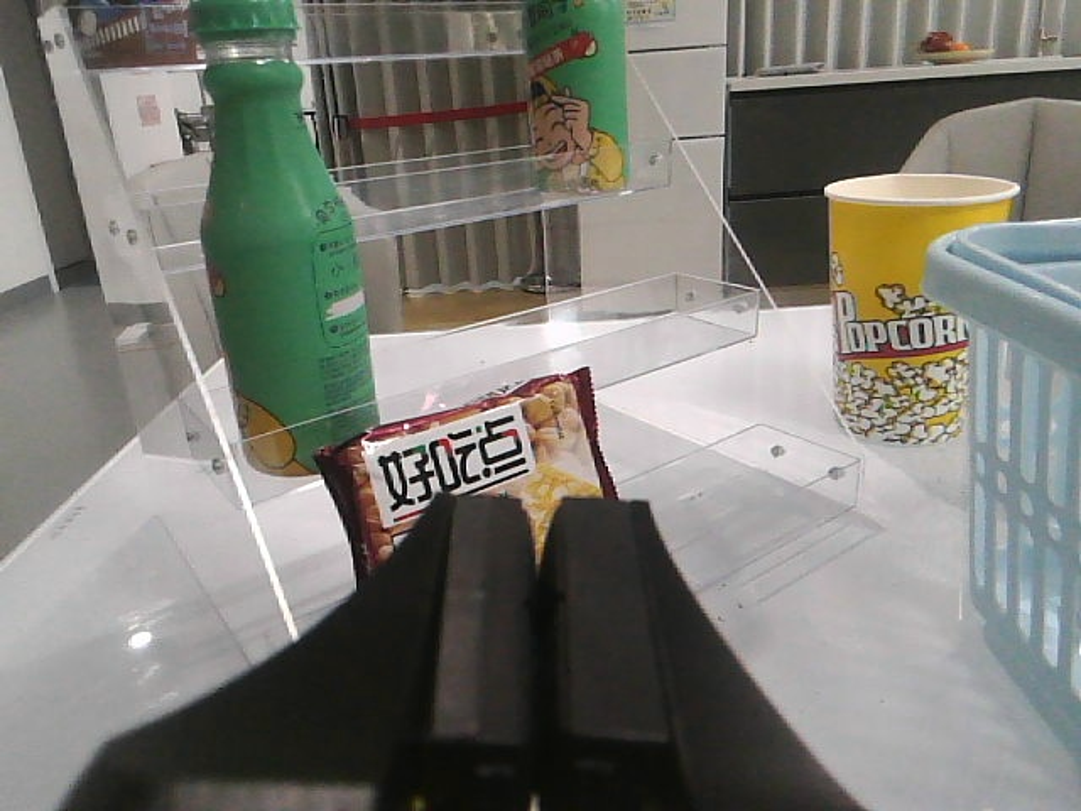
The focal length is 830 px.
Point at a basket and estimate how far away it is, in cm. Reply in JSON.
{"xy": [1010, 274], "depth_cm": 30.6}
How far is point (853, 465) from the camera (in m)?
0.564
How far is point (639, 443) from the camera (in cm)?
62.5
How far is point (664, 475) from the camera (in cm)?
57.1
